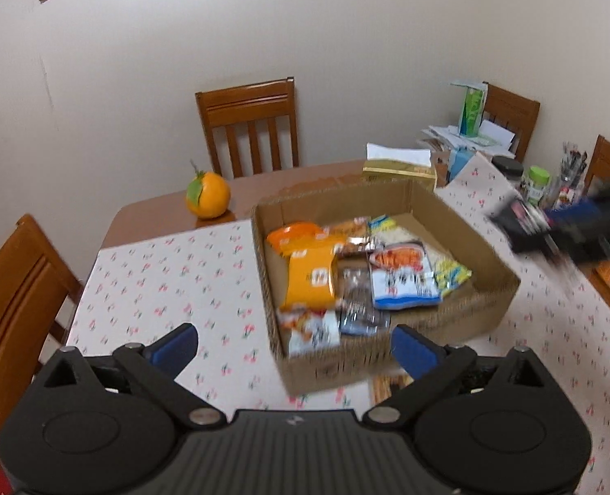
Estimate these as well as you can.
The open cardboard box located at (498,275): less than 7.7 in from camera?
Nope

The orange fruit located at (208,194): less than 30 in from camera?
Yep

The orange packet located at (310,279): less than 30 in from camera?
Yep

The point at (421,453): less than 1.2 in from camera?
Nope

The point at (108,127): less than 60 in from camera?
Yep

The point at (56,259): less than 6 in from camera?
Nope

